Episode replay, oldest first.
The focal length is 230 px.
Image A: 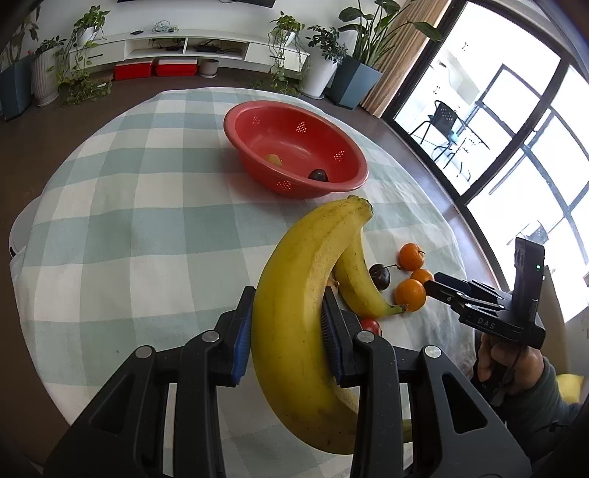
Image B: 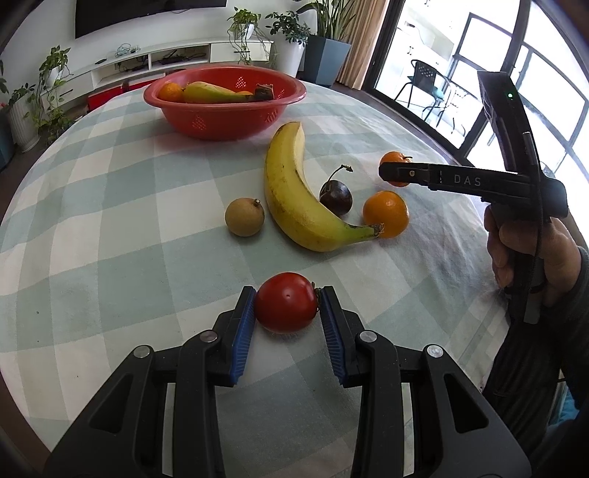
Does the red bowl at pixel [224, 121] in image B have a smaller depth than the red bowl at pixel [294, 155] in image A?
yes

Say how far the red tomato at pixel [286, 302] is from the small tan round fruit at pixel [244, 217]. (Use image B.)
6.8cm

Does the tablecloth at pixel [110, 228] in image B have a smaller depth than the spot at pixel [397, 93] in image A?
yes

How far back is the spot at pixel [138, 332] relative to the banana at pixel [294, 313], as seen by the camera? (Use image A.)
5.3cm

